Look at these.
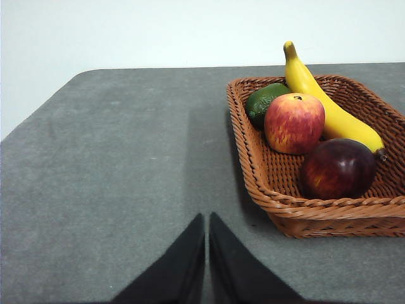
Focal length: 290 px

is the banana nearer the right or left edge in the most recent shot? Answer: right
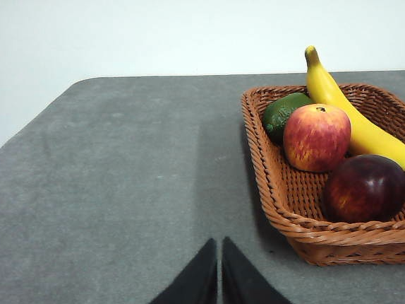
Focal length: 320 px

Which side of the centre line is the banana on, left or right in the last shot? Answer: right
